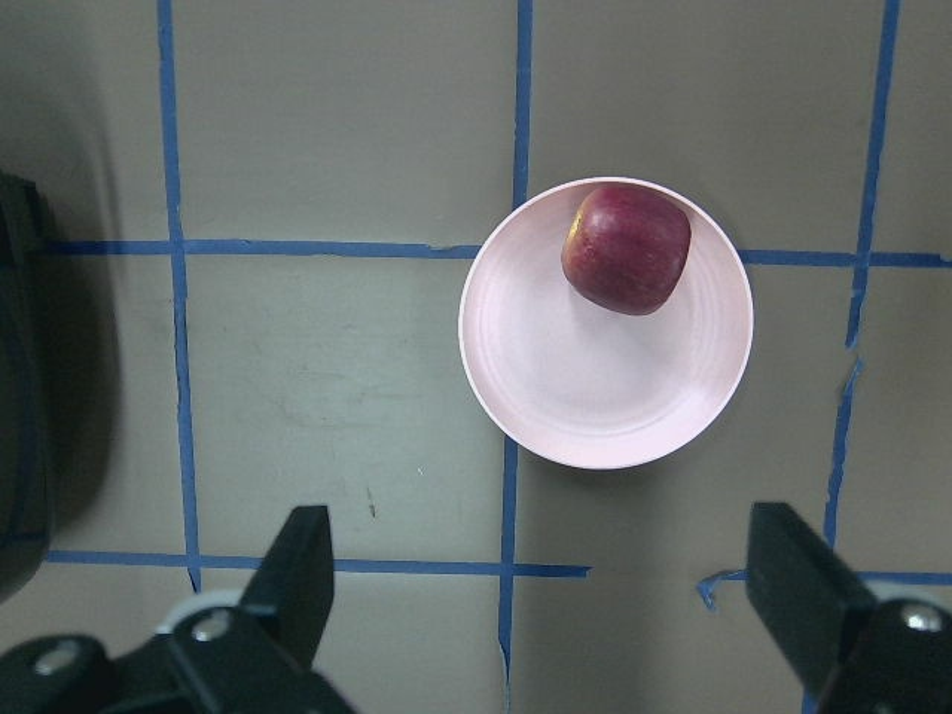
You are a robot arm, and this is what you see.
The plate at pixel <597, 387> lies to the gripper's right.
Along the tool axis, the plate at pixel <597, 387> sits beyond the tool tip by 0.333 m.
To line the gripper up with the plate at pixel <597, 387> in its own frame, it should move 0.058 m to the right and 0.054 m down.
